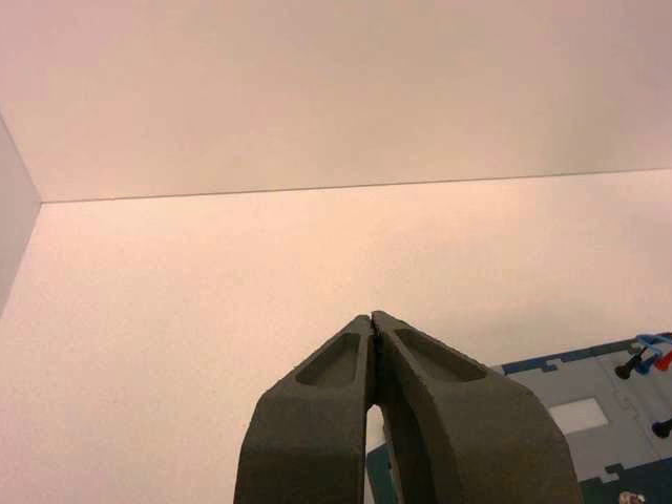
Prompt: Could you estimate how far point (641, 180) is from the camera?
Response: 765 mm

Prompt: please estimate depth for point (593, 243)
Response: 652 mm

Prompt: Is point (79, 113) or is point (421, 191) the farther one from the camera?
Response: point (421, 191)

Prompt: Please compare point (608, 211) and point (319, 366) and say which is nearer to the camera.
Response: point (319, 366)

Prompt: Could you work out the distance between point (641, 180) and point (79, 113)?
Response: 859 mm

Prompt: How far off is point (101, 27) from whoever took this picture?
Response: 489 mm

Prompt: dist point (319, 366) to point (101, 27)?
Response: 534 mm

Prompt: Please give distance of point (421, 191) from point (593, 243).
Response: 260 mm

